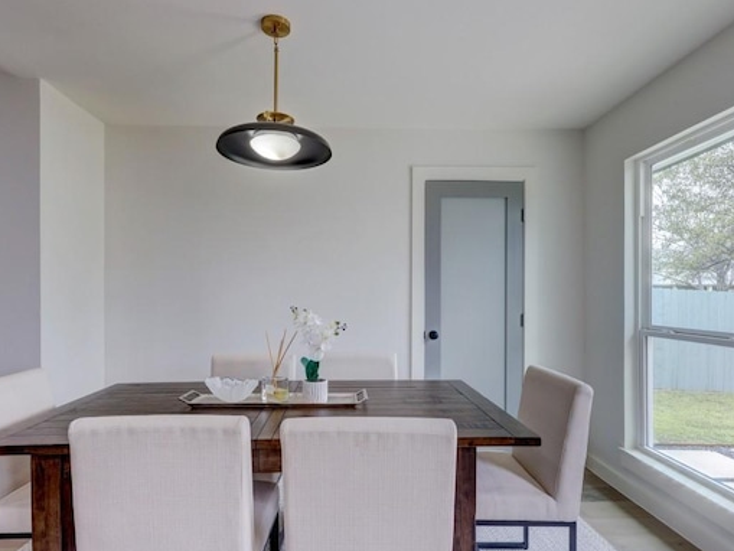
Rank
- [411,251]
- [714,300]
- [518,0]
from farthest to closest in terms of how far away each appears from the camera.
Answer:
[411,251] → [714,300] → [518,0]

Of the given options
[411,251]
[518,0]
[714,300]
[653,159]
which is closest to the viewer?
[518,0]

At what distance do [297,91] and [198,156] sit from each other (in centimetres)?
102

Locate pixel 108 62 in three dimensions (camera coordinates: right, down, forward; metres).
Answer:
(-1.37, -1.12, 2.54)

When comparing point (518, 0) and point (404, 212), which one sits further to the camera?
point (404, 212)

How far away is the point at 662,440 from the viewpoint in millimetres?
2852

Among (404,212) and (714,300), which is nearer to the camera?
(714,300)

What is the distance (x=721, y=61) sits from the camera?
2326 millimetres

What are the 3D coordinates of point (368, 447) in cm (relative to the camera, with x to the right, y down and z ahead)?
(0, 48, 130)

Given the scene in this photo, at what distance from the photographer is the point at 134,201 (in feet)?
11.2

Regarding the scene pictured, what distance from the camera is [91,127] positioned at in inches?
129

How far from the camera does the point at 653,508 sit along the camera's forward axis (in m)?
2.67

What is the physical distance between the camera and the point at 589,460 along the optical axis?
135 inches

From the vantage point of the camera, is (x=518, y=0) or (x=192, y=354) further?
(x=192, y=354)

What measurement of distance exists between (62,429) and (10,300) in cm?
150

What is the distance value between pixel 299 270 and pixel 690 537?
2.74m

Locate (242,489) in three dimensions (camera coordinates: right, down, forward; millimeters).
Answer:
(-351, 606, 1317)

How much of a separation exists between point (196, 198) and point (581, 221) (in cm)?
284

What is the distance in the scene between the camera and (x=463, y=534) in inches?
59.0

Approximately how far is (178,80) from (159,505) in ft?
7.67

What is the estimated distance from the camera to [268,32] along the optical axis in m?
2.20

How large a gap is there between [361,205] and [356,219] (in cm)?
11

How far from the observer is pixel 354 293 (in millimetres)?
3490
